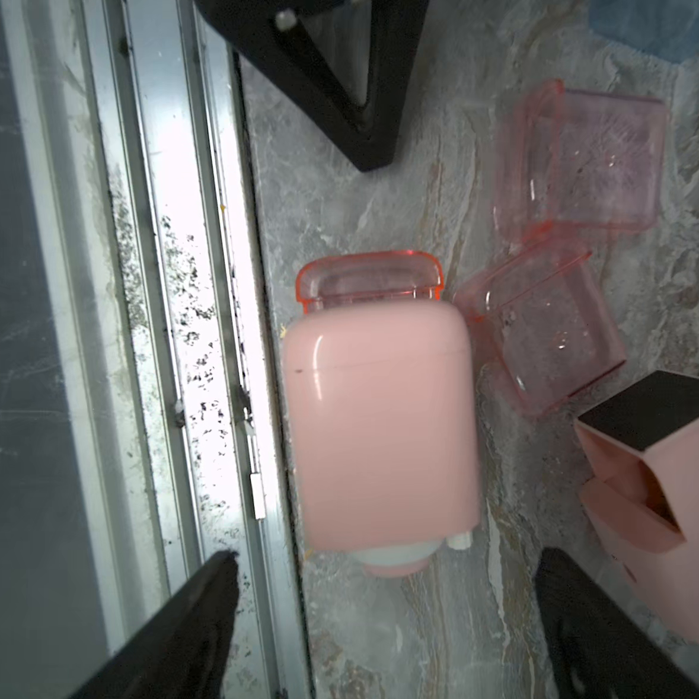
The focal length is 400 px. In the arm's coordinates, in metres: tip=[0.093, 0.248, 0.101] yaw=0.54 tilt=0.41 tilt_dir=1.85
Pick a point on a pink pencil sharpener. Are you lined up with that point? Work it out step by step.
Pink pencil sharpener: pixel (380, 430)
Where the gripper would land: (384, 521)
Gap right in the image ≈ -0.002 m
Gap up in the image ≈ 0.027 m
Image right, in the arm's axes = (cos(yaw), sin(yaw)) = (cos(0.54), sin(0.54)) = (0.858, 0.514)
Image up, in the arm's axes = (-sin(yaw), cos(yaw)) = (-0.514, 0.858)
Move = gap right × image right + gap up × image up = -0.002 × (0.858, 0.514) + 0.027 × (-0.514, 0.858) = (-0.016, 0.022) m
Target = tip + move = (0.093, 0.248) + (-0.016, 0.022) = (0.077, 0.270) m
Distance to move = √((-0.016)² + 0.022²) = 0.027 m
Lined up (within 0.02 m)? 0.027 ≥ 0.02, so no
